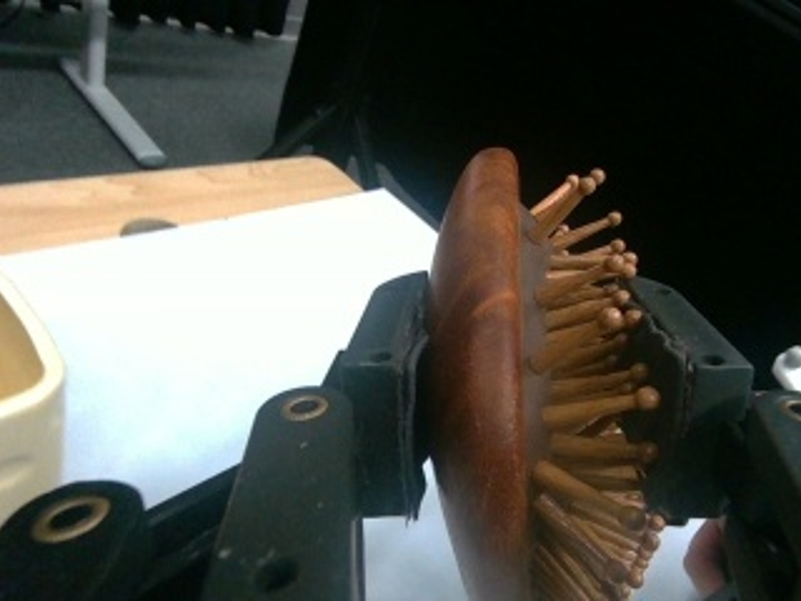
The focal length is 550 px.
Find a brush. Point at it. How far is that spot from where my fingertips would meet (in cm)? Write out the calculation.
Where the fingertips would meet: at (516, 336), depth ≈ 11.4 cm
Brush: at (494, 452), depth ≈ 7.3 cm
Ahead = object depth − fingertip depth = 7.3 − 11.4 = -4.1 cm
Right of the fingertips ≈ -0.6 cm
Down from the fingertips ≈ 1.3 cm
Straight-line distance = √(ahead² + right² + down²) = √((-4.1)² + (-0.6)² + 1.3²) = 4.3 cm
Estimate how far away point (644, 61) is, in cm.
103.5
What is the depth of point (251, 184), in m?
0.54
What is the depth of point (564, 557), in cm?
8.1
